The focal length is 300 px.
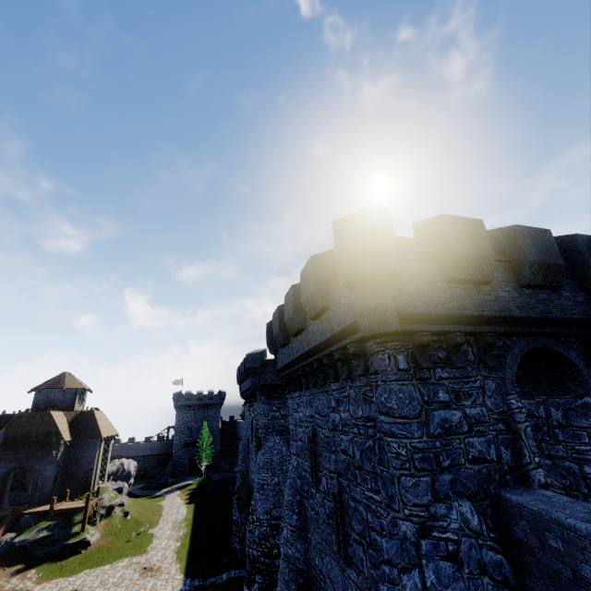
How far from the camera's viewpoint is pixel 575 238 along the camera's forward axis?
9250 millimetres

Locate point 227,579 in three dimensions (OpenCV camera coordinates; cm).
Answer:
(-533, 2231, 2322)

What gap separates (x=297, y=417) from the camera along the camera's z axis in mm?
13633

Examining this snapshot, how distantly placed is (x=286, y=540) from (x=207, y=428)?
54.8 meters

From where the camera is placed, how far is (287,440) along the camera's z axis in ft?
79.5

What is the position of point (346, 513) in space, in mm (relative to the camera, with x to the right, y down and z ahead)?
(1482, 6317, 8547)

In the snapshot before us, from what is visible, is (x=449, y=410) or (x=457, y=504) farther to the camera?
(x=449, y=410)

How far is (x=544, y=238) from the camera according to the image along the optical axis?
8.65 m

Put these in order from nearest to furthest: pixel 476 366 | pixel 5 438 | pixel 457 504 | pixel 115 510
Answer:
pixel 457 504
pixel 476 366
pixel 5 438
pixel 115 510

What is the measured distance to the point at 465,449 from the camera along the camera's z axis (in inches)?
265

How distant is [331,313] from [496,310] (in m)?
4.38

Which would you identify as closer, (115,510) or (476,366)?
(476,366)

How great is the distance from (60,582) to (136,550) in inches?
243

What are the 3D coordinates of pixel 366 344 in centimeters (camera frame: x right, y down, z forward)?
(190, 133, 794)

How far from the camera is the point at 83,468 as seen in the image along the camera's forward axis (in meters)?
34.6

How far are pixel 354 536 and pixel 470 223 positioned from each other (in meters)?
9.07

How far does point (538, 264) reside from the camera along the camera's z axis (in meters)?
8.23

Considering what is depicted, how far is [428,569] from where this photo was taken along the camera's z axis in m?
5.48

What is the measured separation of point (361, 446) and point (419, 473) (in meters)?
1.89

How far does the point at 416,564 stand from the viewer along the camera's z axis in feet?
18.6

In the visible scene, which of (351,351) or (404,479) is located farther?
(351,351)

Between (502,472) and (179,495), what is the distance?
55.2 meters

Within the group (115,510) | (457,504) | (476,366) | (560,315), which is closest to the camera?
(457,504)
